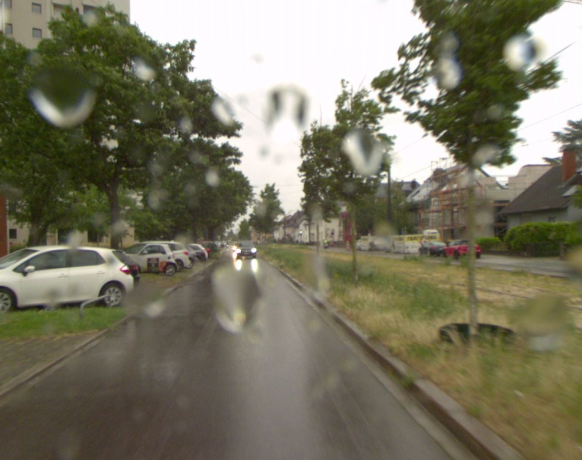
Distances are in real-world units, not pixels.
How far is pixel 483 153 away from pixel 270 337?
4504 millimetres

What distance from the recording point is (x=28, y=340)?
825cm

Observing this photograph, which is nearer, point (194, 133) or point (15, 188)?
point (194, 133)

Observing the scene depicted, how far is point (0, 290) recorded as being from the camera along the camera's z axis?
33.5ft

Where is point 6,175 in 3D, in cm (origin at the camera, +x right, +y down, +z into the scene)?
(-1329, -252, 2268)

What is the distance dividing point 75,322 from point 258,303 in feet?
16.4

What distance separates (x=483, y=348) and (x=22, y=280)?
30.1 feet

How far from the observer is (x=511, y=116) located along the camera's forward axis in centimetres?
651

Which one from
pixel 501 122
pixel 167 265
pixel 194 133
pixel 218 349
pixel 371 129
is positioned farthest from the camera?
pixel 167 265

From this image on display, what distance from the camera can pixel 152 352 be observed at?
773 centimetres

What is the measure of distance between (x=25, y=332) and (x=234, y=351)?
3.91 meters

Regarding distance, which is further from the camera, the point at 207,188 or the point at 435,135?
the point at 207,188

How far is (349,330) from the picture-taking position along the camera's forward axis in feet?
28.6

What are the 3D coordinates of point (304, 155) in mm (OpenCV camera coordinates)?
(404, -2917, 20232)

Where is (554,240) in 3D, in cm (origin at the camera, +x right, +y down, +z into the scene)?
(1832, 81, 3751)

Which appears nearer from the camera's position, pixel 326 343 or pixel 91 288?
pixel 326 343

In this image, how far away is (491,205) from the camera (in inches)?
2165

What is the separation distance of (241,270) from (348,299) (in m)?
16.0

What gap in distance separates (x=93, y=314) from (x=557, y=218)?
41.1 m

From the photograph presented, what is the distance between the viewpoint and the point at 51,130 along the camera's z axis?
51.6 feet

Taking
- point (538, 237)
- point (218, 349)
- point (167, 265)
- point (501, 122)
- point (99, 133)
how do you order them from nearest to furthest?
point (501, 122), point (218, 349), point (99, 133), point (167, 265), point (538, 237)

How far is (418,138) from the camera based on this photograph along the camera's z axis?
668 cm

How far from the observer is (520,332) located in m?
7.14
